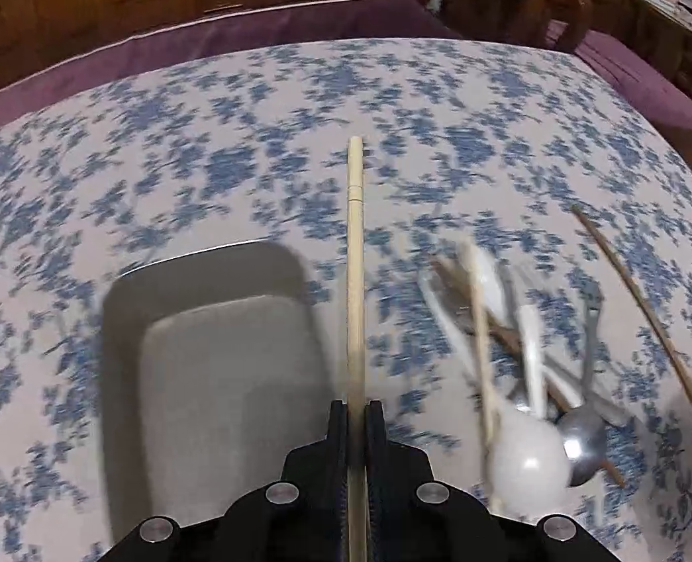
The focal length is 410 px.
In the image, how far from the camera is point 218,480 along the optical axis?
0.200m

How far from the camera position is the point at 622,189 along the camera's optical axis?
1.181 feet

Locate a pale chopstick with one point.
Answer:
(355, 273)

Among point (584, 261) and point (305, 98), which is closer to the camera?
point (584, 261)

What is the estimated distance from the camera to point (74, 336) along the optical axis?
25.0 cm

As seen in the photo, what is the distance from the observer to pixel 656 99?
2.414 feet

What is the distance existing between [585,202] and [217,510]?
1.297ft

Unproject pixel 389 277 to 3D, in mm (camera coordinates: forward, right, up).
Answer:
(283, 30, 2)

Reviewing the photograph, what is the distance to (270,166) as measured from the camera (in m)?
0.347

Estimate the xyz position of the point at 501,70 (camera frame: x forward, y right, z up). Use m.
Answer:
(0.492, 0.216, 0.302)

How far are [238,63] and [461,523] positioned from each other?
1.809 ft

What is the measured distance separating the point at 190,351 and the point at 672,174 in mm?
579

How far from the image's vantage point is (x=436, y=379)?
241 millimetres

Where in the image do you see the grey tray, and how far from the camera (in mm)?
[125,339], 223 mm

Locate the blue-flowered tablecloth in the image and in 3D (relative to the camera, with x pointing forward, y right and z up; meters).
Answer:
(158, 160), at (0.357, -0.183, 0.120)

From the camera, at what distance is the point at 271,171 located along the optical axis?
344mm

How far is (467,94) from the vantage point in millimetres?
438

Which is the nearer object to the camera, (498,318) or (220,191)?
(498,318)

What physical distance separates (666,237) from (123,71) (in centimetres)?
101.3

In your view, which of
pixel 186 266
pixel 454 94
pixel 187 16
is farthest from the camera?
pixel 187 16
